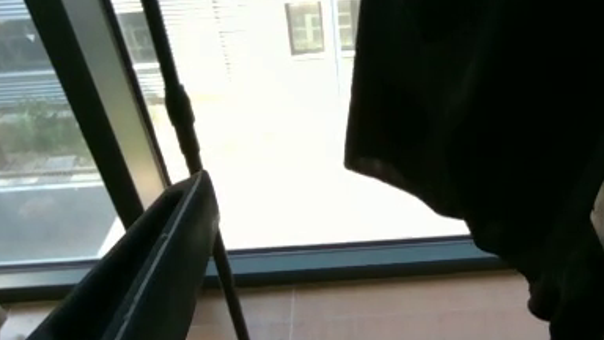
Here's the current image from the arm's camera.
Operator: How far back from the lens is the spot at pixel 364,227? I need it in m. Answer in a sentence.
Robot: It's 1.67 m away.
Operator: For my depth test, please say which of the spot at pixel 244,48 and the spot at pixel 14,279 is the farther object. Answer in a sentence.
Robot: It's the spot at pixel 14,279.
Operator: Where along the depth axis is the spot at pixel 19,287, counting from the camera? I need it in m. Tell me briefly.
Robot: 1.76 m or so.
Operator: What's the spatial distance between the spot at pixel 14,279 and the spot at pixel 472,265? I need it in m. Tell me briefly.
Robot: Somewhere around 1.50 m.
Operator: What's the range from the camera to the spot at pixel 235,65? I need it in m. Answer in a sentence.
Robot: The spot at pixel 235,65 sits about 1.42 m away.
